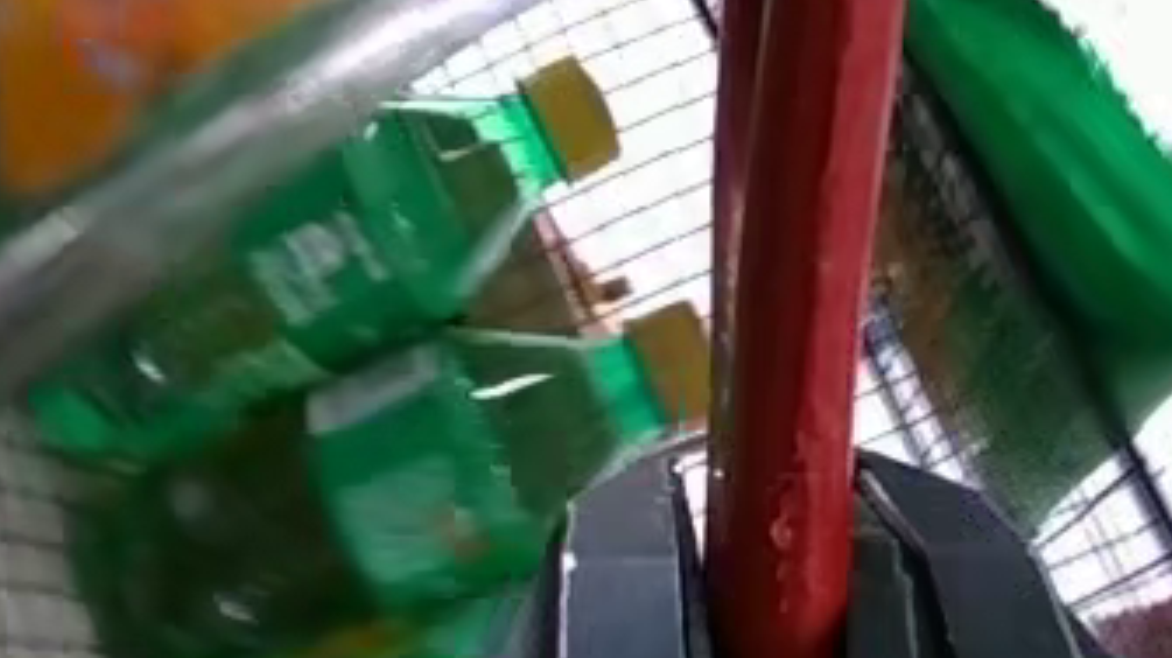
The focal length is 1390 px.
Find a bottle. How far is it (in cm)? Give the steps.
Position in the image: (400, 488)
Opposite edges: (361, 373), (446, 599)
Size in the image = sqrt((446 - 361)**2 + (599 - 373)**2) = 241 px
Actual size ~ 6.3 cm
Depth = focal length * actual size / size in the image = 1390 * 6.3 / 241 = 36.3 cm
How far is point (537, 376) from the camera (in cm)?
36.0
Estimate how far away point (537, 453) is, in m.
0.350
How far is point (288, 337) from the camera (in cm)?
36.3
